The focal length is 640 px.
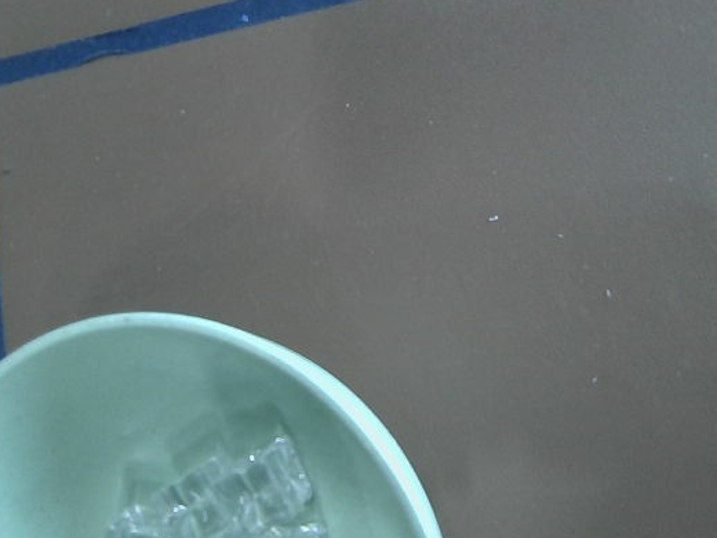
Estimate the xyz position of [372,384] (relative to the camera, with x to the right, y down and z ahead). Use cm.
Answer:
(0.5, 3.7, 20.7)

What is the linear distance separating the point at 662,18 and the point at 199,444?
0.188 metres

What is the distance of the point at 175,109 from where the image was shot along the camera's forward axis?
224 millimetres

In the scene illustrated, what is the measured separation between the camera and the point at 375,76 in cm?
20.6

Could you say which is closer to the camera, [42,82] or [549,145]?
[549,145]

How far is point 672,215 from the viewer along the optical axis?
7.22 inches

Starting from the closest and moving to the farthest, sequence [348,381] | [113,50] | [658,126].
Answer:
[658,126], [348,381], [113,50]

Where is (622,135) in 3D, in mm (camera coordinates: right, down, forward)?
(79, -40, 187)

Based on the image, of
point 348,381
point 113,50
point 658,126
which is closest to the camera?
point 658,126

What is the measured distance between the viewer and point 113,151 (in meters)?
0.231

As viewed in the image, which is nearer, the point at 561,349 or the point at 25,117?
the point at 561,349

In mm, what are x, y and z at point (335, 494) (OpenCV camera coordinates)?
(-7, 67, 193)

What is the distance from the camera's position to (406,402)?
0.669ft

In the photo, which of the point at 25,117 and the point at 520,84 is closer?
the point at 520,84

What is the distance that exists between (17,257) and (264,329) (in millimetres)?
101

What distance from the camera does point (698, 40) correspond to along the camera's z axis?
18.1cm

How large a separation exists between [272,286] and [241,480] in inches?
2.41

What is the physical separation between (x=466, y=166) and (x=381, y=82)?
1.56 inches

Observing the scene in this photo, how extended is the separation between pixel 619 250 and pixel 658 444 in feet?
0.191

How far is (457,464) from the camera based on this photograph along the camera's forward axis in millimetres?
200

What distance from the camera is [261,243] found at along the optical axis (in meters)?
0.216

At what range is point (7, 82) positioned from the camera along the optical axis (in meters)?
0.243

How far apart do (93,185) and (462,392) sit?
0.149 m
